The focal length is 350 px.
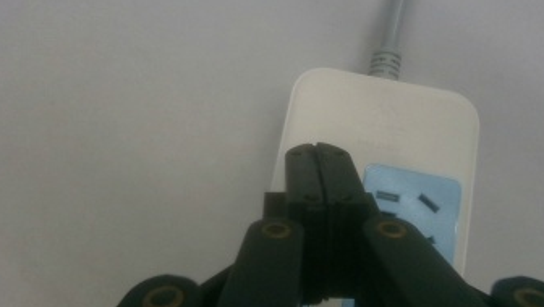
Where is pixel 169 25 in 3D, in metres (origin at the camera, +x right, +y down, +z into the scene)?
(-0.049, -0.062, 0.169)

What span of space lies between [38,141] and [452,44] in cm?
19.5

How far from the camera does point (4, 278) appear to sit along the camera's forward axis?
0.150 m

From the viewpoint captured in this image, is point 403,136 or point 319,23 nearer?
point 403,136

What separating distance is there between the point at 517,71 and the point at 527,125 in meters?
0.025

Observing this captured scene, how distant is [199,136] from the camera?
158mm

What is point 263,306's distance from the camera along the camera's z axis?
0.171 feet

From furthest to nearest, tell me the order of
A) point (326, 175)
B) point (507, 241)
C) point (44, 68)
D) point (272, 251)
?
point (44, 68), point (507, 241), point (326, 175), point (272, 251)

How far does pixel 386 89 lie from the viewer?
0.130m

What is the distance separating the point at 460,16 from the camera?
16.3 centimetres

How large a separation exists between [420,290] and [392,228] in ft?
0.059

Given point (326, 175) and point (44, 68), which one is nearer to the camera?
point (326, 175)

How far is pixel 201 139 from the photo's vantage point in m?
0.158

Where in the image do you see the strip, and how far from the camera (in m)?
(392,128), 0.126 m

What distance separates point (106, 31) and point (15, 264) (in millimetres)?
111

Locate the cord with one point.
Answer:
(399, 4)

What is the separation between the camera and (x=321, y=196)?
0.079 m

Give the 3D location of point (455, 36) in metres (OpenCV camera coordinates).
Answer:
(0.086, -0.055, 0.161)

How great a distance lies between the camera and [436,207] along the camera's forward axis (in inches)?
4.73
